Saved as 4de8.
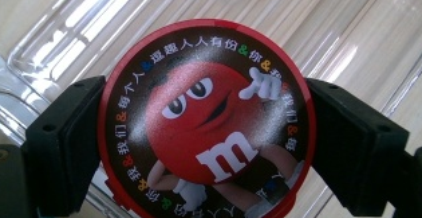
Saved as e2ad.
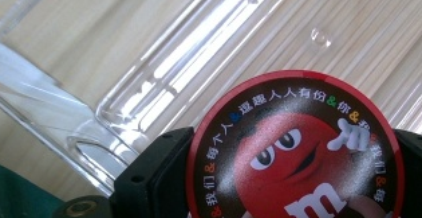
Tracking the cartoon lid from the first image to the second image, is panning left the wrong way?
yes

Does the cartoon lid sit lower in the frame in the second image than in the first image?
yes

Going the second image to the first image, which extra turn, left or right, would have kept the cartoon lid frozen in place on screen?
left

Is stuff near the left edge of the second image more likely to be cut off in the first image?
yes

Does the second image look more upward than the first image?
yes

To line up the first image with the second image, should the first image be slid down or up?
down

